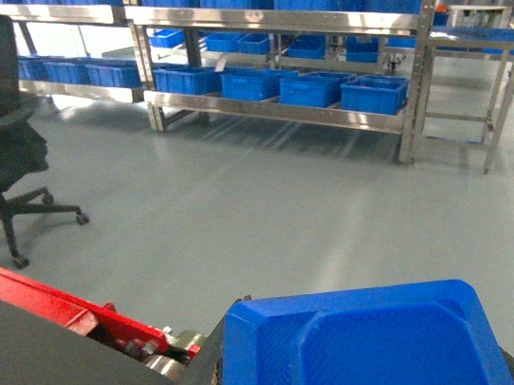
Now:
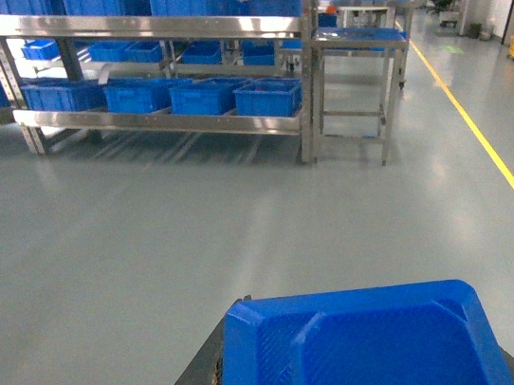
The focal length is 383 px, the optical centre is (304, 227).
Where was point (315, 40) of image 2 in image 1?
[430, 38]
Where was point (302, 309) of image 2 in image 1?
on the gripper
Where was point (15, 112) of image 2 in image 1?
[145, 92]
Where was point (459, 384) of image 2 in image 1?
on the gripper
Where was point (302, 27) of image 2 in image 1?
[418, 25]
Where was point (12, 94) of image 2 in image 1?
[145, 76]
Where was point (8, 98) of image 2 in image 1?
[140, 79]
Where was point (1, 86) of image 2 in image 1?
[137, 69]
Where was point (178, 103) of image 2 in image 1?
[286, 94]
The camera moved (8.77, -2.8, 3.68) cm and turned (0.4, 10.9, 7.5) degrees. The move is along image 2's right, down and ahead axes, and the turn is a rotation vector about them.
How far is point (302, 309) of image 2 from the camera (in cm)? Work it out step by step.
In image 1: it moves with the camera, so can't triangulate
Depth ≈ 6.6 cm
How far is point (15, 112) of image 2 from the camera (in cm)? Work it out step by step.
In image 1: (145, 92)
Lens distortion: small
Corrected for the turn = (145, 92) rotated by (-0.4, -10.9, -7.5) degrees = (33, 110)
Parallax in x = 33 − 15 = 18 px
Pixels from centre = 33 − 304 = -271 px
Depth = (focal length × move right − pixels from centre × move ahead) / parallax = (383 × 8.77 − (-271) × 3.68) / 18 = (3358.91 − (-997.28)) / 18 = 4356.19 / 18 = 242.0 cm
